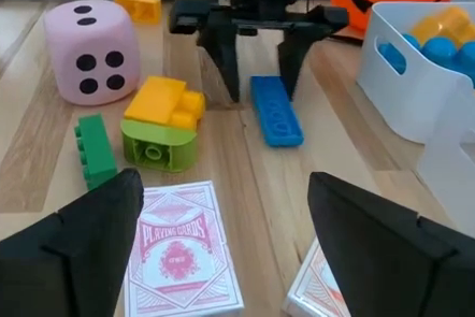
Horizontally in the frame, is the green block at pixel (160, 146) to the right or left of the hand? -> left
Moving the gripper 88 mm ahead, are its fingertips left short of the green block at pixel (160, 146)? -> yes
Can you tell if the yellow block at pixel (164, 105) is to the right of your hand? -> no
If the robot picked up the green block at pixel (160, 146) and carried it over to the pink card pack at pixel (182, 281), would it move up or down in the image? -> down
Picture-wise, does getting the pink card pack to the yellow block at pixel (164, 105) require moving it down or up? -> up
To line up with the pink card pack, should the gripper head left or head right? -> left
